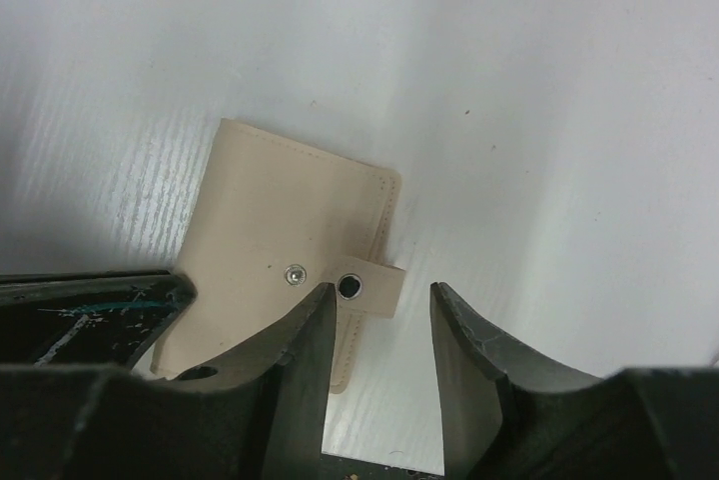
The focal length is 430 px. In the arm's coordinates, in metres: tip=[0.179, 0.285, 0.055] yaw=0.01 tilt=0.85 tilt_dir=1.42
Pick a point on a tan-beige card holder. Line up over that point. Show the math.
Tan-beige card holder: pixel (290, 222)
Going straight down, the gripper lands at: (366, 276)
Error right in the picture ≈ -0.032 m
Error up in the picture ≈ 0.023 m
Picture right, in the arm's axes = (cos(yaw), sin(yaw)) = (cos(0.01), sin(0.01)) = (1.000, 0.010)
Picture up, in the arm's axes = (-sin(yaw), cos(yaw)) = (-0.010, 1.000)
Move = error right * picture right + error up * picture up = -0.032 * (1.000, 0.010) + 0.023 * (-0.010, 1.000) = (-0.032, 0.023) m
New position = tip + move = (0.179, 0.285) + (-0.032, 0.023) = (0.147, 0.308) m
Distance to move = sqrt((-0.032)^2 + 0.023^2) = 0.039 m
Lined up already (within 0.02 m)? 0.039 >= 0.02, so no
